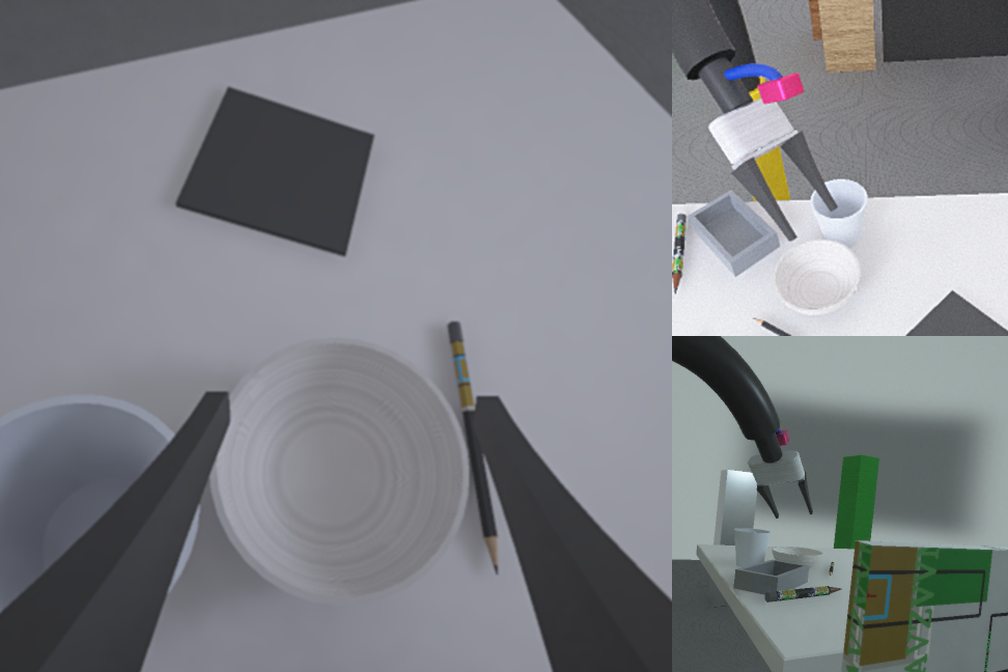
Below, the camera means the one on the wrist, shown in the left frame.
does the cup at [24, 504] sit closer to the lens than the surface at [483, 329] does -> Yes.
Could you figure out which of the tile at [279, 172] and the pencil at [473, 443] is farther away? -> The tile.
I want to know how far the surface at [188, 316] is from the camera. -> 28.9 centimeters.
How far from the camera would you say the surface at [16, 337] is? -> 26.7 centimeters.
